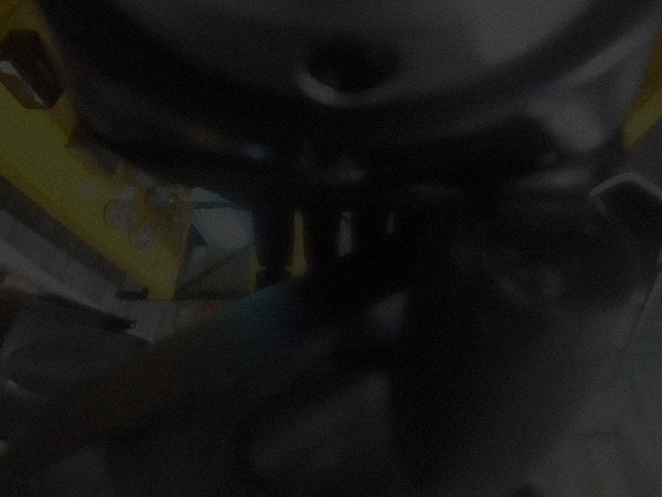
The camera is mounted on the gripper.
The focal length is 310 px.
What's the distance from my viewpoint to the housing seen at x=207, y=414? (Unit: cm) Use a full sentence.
The housing seen at x=207, y=414 appears at a camera distance of 7.4 centimeters.
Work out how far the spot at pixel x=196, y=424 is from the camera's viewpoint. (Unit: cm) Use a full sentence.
The camera is separated from the spot at pixel x=196, y=424 by 7.4 centimeters.
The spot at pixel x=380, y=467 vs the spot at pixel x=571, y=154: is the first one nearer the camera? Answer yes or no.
no
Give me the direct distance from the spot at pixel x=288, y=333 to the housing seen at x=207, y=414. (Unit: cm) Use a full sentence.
Taking depth into account, the spot at pixel x=288, y=333 and the housing seen at x=207, y=414 are 2.6 centimeters apart.
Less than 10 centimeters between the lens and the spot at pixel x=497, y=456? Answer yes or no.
yes
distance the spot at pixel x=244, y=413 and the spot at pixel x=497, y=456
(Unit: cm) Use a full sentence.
The direct distance between the spot at pixel x=244, y=413 and the spot at pixel x=497, y=456 works out to 5.8 centimeters.
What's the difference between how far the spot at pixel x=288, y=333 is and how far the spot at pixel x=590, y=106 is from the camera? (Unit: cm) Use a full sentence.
From the camera, the spot at pixel x=288, y=333 is more distant than the spot at pixel x=590, y=106 by 2.9 centimeters.
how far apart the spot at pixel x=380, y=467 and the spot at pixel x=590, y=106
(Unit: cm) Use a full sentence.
The distance of the spot at pixel x=380, y=467 from the spot at pixel x=590, y=106 is about 10.9 centimeters.
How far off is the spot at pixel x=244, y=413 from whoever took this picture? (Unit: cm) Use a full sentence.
Seen from the camera, the spot at pixel x=244, y=413 lies at a depth of 7.7 centimeters.
